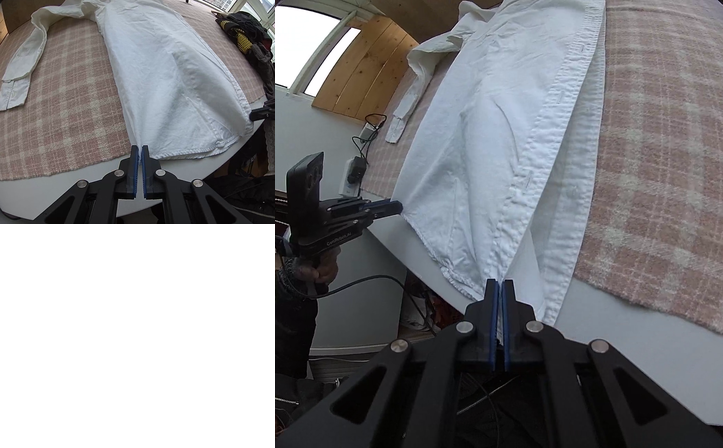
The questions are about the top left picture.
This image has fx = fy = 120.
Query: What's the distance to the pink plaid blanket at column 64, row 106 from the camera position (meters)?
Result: 0.140 m.
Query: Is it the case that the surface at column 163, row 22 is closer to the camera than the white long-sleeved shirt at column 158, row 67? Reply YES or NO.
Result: NO.
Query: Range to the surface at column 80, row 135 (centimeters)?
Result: 13.2 cm.
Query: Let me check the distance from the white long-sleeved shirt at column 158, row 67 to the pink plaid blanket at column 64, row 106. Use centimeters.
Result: 13.2 cm.
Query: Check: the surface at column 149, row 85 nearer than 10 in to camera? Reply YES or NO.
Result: YES.
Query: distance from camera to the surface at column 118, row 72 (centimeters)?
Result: 13.2 cm.
